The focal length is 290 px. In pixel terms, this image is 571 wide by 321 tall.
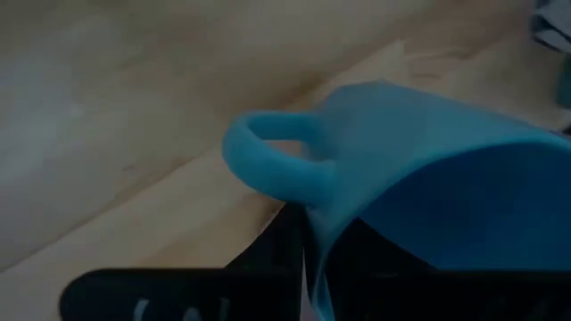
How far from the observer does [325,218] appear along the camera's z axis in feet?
0.259

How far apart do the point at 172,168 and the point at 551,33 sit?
1.052ft

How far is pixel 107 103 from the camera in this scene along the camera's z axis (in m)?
0.163

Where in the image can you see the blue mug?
[419,188]

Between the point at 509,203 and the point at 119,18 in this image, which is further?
the point at 119,18

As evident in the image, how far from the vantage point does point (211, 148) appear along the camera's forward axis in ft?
0.644

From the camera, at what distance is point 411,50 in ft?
0.726

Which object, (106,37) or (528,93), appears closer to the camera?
(106,37)

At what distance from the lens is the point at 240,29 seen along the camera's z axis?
172 millimetres

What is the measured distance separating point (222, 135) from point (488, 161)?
14.9 cm

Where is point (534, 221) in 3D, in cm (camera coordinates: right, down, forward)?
(9.2, 2.2, 10.6)

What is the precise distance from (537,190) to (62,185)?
236 millimetres

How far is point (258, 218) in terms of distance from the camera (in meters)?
0.235

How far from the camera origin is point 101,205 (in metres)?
0.185

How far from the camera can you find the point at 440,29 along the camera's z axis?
223mm

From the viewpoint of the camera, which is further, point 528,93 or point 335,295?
point 528,93

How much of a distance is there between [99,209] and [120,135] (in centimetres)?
5.3

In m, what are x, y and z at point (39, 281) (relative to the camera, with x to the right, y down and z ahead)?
(-0.166, 0.079, 0.191)
